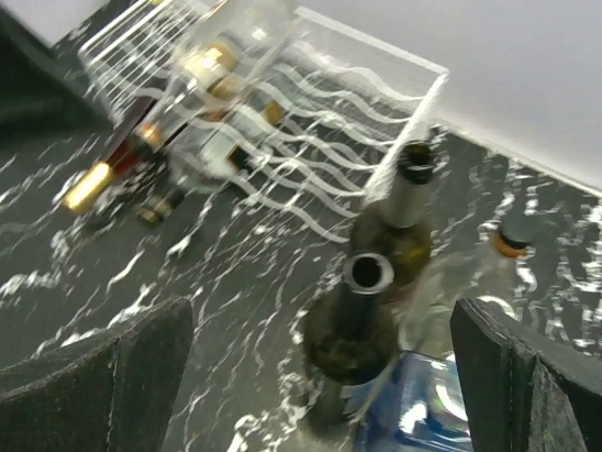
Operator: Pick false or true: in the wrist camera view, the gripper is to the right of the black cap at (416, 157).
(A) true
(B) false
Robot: (B)
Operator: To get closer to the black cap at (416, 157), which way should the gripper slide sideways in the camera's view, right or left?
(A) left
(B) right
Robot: (B)
